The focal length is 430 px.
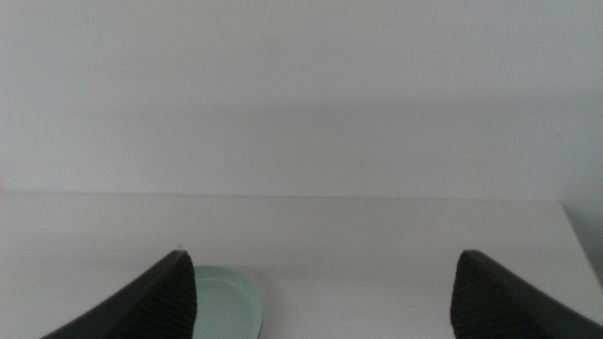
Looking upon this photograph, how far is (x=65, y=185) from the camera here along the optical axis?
2.674 ft

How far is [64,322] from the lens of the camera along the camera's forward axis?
0.53m

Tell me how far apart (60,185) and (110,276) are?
321mm

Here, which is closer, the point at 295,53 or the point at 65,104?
the point at 295,53

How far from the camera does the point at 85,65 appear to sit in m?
0.66

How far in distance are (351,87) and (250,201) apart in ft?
0.82

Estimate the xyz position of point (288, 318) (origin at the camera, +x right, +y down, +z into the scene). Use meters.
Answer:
(-0.016, 0.181, 0.515)

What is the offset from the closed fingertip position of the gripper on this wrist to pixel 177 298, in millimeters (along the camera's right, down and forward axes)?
(-36, 0, -15)

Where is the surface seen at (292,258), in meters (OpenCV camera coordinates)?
(-0.013, 0.125, 0.594)

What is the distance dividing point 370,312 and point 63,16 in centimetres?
59.3

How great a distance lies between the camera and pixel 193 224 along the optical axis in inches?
26.21

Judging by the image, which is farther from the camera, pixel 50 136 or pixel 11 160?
pixel 11 160

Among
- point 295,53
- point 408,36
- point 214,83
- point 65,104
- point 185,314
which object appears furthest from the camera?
point 65,104

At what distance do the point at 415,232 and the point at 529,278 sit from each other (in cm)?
15.2

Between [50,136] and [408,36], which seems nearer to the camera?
[408,36]

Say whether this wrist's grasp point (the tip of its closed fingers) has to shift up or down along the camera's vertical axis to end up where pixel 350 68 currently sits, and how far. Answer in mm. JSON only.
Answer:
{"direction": "up", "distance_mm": 170}

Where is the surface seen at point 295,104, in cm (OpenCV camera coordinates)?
(-0.9, -9.6, 63.1)

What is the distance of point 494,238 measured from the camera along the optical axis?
58.8cm

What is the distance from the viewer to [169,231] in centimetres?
65.6

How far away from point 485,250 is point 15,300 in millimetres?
630

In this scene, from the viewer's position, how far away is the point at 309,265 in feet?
1.91

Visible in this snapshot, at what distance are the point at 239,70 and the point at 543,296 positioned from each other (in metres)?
0.57

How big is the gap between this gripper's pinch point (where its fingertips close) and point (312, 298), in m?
0.44

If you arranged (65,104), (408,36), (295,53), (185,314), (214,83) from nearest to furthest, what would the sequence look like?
(185,314) < (408,36) < (295,53) < (214,83) < (65,104)

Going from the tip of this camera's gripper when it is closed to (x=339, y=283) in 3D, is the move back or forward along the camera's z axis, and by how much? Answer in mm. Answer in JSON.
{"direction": "forward", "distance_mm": 432}

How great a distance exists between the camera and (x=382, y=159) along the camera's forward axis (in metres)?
0.66

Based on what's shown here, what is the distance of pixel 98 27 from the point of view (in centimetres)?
62.3
